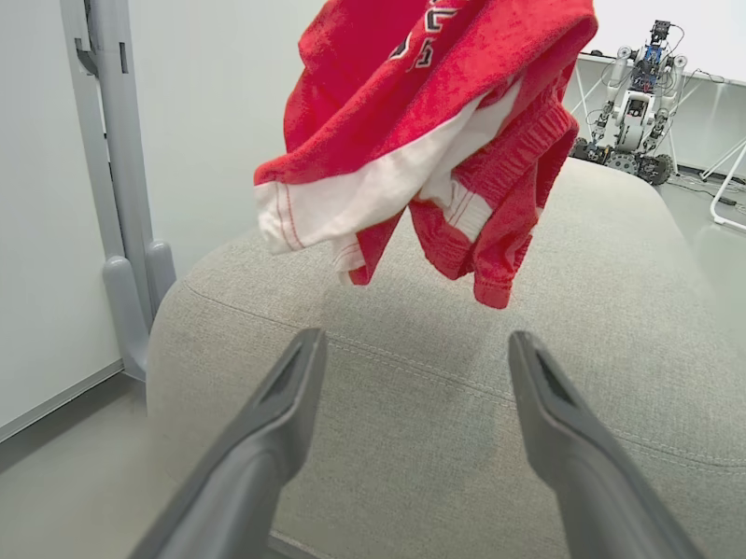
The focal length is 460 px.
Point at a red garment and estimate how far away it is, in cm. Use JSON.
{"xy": [429, 121], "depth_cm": 20.0}
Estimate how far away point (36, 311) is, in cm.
53.3
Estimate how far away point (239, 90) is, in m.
0.729
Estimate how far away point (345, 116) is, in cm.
20.0
